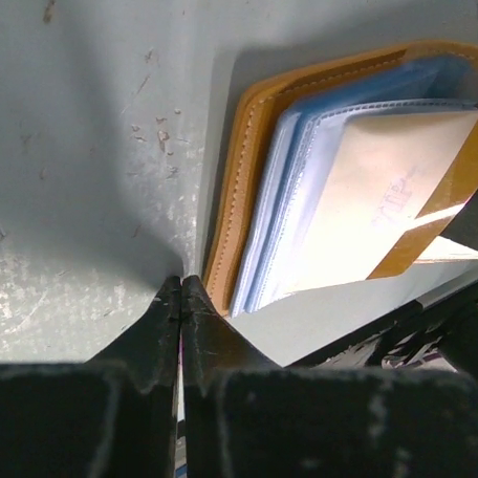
What distance along the pointing axis separates the jaws from the card @ (388, 199)?
1: 0.7 inches
2: 1.4 inches
1: 0.7 inches

Tell me which way, left or right, the TCP should go for the card @ (388, 199).
1: left
2: right
2: right

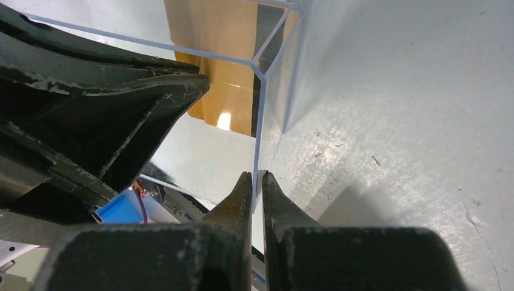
What distance along the pointing axis separates the jaws from the cards @ (233, 97)?
1: 0.3 inches
2: 0.5 inches
3: 1.0 inches
4: 1.8 inches
4: 1.8 inches

Tell me which way, left or right, the TCP should go for the cards @ (233, 97).
1: right
2: left
2: left

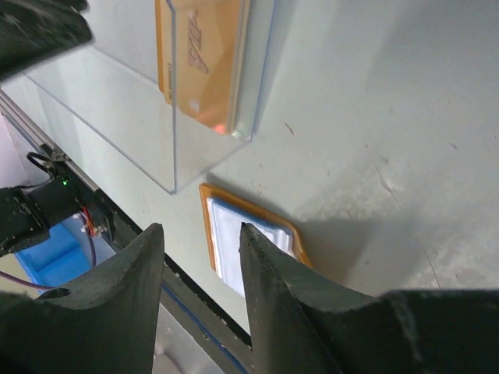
What distance along the pointing axis separates the jaws from the card holder @ (228, 240)?
1: 5.8 inches
2: 3.5 inches
3: 9.7 inches
4: 2.1 inches
4: 2.1 inches

Tell me which way, left or right, the TCP should go for the card holder @ (228, 240).
1: right
2: left
1: right

